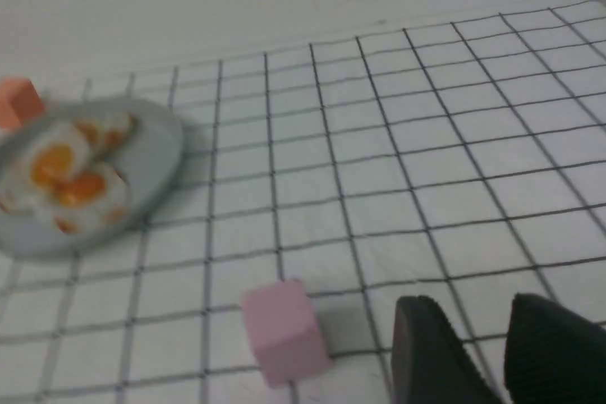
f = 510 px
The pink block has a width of 0.035 m.
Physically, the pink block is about 0.052 m in length.
